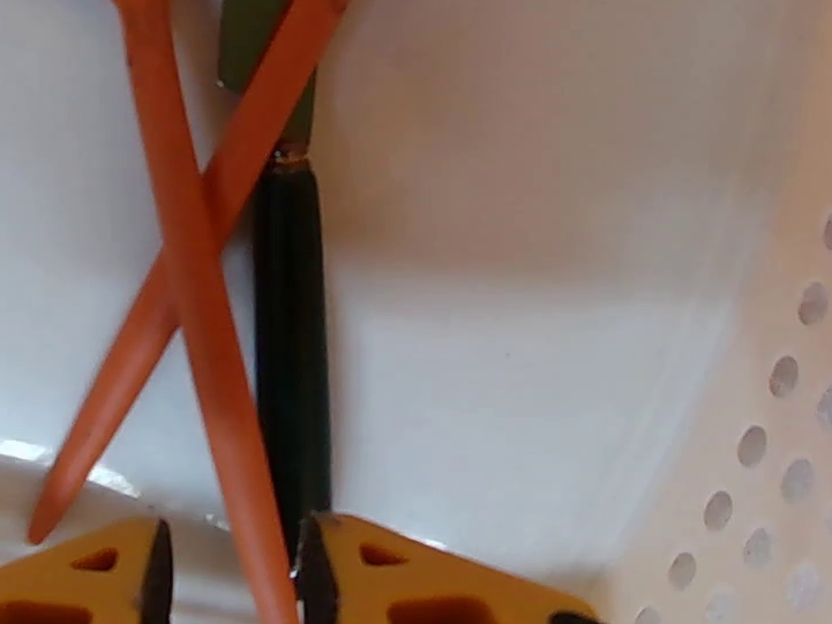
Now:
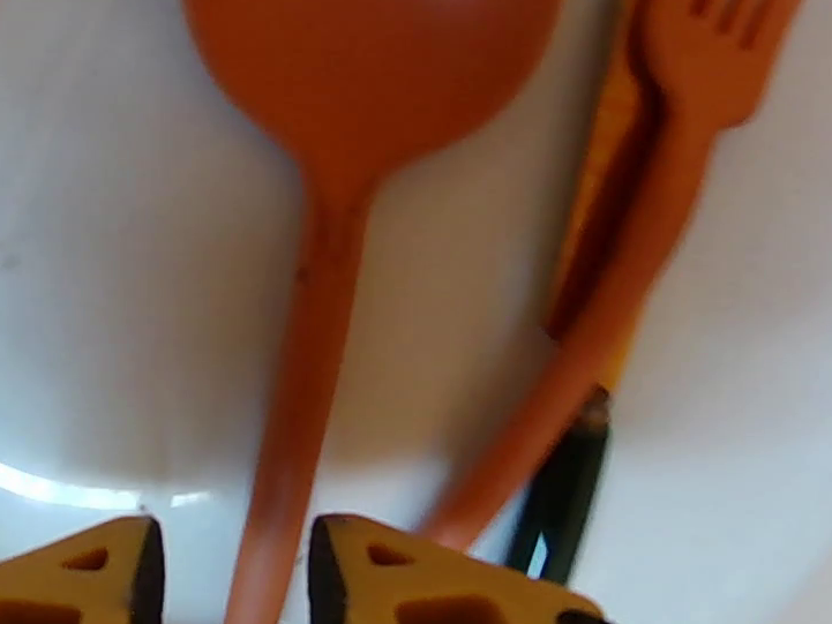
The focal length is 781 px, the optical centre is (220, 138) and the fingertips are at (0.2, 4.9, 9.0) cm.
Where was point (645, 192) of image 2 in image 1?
out of view
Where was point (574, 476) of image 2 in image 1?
[290, 226]
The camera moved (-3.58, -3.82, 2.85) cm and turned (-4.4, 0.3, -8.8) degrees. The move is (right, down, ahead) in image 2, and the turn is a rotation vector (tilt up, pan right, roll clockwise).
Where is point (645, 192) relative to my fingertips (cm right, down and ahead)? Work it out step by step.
In image 1: out of view, so can't triangulate
Depth ~ 8.7 cm
Right of the camera ~ 5.4 cm
Down from the camera ~ 0.7 cm
From the fingertips = (right, down, depth) - fingertips = (5.4, 0.7, 8.7) - (0.2, 4.9, 9.0) = (5.2, -4.2, -0.3) cm
Is that point where the fingertips would close? no
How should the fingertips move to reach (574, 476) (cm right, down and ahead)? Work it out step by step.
In image 1: (290, 226)
Lens distortion: too large to triangulate
Depth ~ 9.3 cm
Right of the camera ~ 5.0 cm
Down from the camera ~ 4.8 cm
From the fingertips = (right, down, depth) - fingertips = (5.0, 4.8, 9.3) - (0.2, 4.9, 9.0) = (4.8, -0.1, 0.3) cm
Is that point where the fingertips would close? maybe
